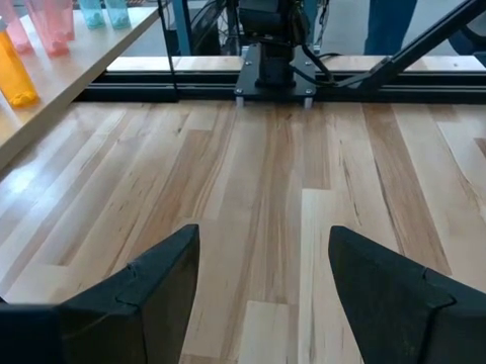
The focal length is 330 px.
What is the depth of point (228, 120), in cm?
51.2
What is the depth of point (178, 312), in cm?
8.0
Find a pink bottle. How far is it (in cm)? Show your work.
Pixel: (51, 24)
Edges: (35, 28), (67, 25)
Size in the image = sqrt((67 - 35)^2 + (28 - 25)^2) = 32 px
True size ≈ 3.0 cm
Depth = focal length * true size / size in the image = 330 * 3.0 / 32 = 30.9 cm
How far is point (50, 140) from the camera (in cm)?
50.3
